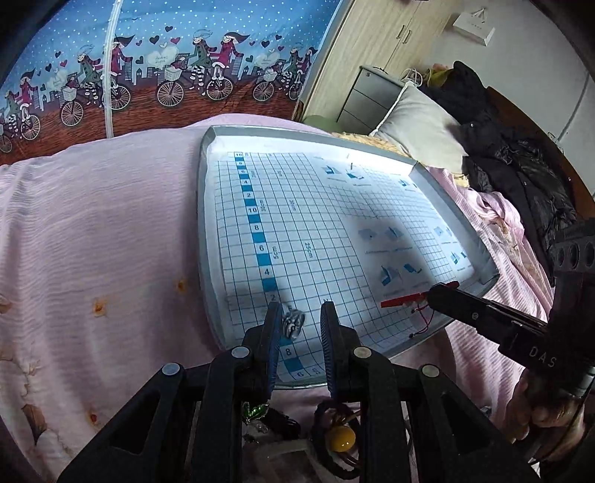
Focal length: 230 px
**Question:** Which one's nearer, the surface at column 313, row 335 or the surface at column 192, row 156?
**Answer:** The surface at column 313, row 335

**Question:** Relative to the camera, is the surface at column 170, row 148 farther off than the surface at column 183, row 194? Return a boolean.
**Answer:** True

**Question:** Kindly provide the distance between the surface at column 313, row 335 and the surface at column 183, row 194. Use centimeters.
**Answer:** 15.8 centimeters

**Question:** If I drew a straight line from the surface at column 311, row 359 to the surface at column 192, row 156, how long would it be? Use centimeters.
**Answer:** 22.3 centimeters

